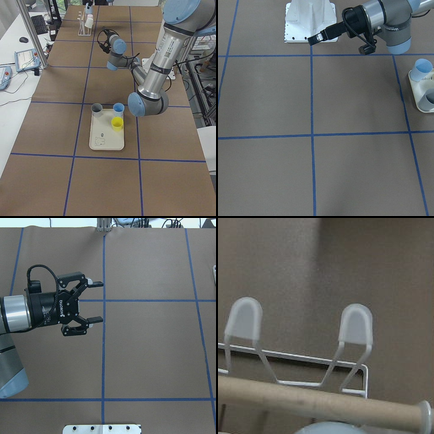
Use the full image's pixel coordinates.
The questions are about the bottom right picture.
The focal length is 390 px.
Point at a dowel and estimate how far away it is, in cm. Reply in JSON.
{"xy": [245, 392], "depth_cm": 20.0}
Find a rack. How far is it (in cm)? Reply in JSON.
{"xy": [243, 319], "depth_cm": 23.4}
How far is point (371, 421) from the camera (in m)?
0.203
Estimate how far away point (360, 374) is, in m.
0.384
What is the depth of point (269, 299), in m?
0.409
